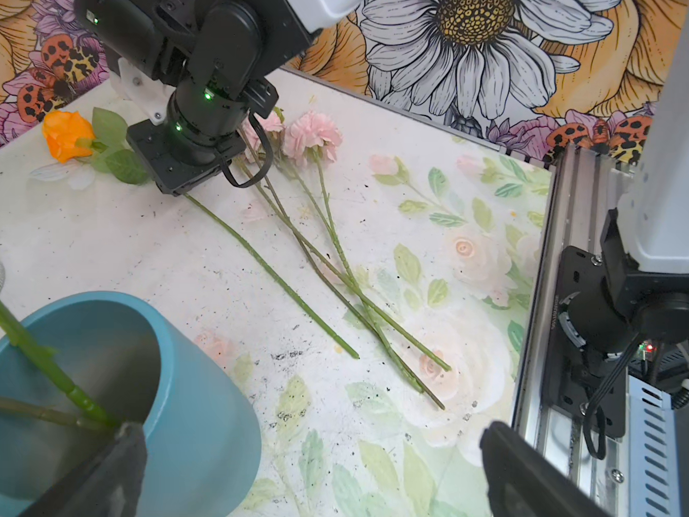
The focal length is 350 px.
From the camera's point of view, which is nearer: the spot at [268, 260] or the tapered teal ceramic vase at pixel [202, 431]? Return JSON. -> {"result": "tapered teal ceramic vase at pixel [202, 431]"}
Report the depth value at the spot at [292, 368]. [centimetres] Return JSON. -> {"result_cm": 34.1}
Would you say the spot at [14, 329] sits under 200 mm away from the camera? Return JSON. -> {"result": true}
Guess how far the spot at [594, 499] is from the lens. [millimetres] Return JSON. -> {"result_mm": 321}
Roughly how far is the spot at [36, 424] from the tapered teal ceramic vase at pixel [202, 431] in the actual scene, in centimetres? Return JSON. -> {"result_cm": 6.2}
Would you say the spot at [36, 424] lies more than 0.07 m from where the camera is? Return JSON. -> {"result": true}
